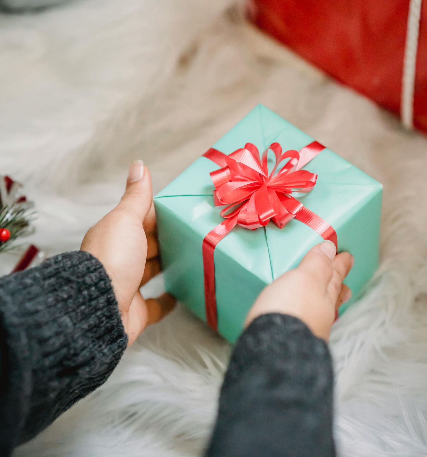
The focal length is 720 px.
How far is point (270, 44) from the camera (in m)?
0.70
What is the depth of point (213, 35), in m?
0.69
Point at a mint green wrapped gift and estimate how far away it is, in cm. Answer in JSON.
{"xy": [269, 240], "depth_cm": 47.7}
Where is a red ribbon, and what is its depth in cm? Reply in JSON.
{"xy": [258, 200], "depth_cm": 47.8}
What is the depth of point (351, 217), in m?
0.48
